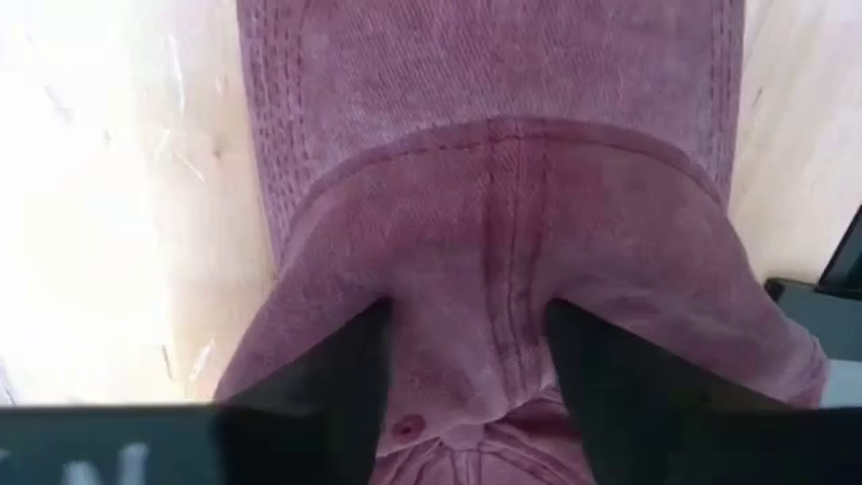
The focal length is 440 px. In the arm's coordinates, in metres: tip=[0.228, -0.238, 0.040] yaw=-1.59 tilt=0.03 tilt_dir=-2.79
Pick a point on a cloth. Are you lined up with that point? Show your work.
Cloth: pixel (494, 135)
Where the gripper would land: (473, 313)
Error right in the picture ≈ 0.008 m
Error up in the picture ≈ 0.042 m
Picture right, in the arm's axes = (cos(yaw), sin(yaw)) = (cos(-1.59), sin(-1.59)) = (-0.019, -1.000)
Picture up, in the arm's axes = (-sin(yaw), cos(yaw)) = (1.000, -0.019)
Move = error right × picture right + error up × picture up = 0.008 × (-0.019, -1.000) + 0.042 × (1.000, -0.019) = (0.042, -0.009) m
New position = tip + move = (0.228, -0.238) + (0.042, -0.009) = (0.270, -0.247) m
Distance to move = √(0.042² + (-0.009)²) = 0.043 m
Lined up (within 0.02 m)? 0.043 ≥ 0.02, so no
